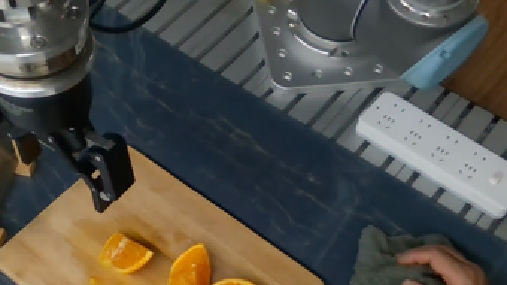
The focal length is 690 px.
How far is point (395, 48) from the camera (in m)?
0.888
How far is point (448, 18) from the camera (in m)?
0.824
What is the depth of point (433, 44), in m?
0.854
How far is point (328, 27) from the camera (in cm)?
97.4
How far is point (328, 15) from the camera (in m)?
0.954
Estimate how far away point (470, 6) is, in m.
0.827
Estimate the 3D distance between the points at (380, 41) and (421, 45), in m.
0.060
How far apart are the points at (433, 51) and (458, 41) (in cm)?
3.1
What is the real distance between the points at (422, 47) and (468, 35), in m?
0.055
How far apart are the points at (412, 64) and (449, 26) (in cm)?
6.8
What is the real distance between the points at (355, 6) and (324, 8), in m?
0.055
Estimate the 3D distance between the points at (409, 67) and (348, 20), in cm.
10.9
